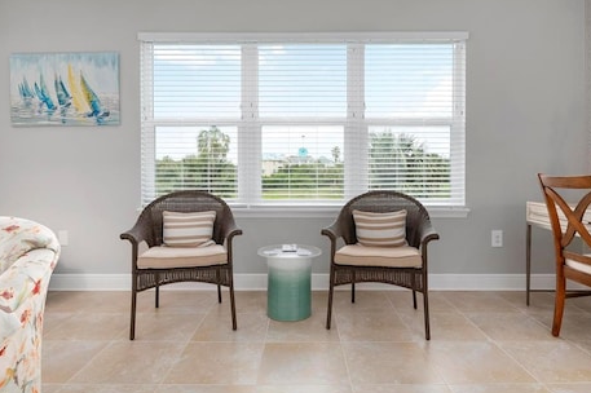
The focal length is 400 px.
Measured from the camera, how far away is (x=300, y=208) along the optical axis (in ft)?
10.7

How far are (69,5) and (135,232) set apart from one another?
2023 millimetres

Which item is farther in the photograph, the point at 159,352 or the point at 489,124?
the point at 489,124

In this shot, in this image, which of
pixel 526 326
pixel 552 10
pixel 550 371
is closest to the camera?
pixel 550 371

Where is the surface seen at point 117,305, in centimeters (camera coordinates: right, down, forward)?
(-131, 79, 302)

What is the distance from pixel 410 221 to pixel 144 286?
1.84m

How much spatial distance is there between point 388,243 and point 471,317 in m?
0.72

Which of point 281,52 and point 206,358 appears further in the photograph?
point 281,52

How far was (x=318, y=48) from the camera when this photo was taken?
318 centimetres

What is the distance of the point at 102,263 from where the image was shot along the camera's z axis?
3341 millimetres

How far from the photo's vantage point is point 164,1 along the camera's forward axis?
3.16m

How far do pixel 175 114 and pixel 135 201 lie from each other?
78 cm

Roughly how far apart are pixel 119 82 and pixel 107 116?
0.97 ft

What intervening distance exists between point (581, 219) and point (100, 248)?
11.0ft

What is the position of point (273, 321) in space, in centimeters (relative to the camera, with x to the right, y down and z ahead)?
(-14, 80, 268)

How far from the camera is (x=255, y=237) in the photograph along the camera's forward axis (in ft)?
10.9

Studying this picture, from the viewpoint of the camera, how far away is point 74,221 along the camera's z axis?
10.9 feet

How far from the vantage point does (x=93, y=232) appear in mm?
3326

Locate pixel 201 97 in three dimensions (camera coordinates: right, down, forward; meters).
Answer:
(-0.77, -0.81, 3.23)

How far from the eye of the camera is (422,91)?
126 inches

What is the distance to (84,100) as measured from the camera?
320 cm

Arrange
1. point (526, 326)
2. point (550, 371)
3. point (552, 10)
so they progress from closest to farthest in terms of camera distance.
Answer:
point (550, 371) < point (526, 326) < point (552, 10)
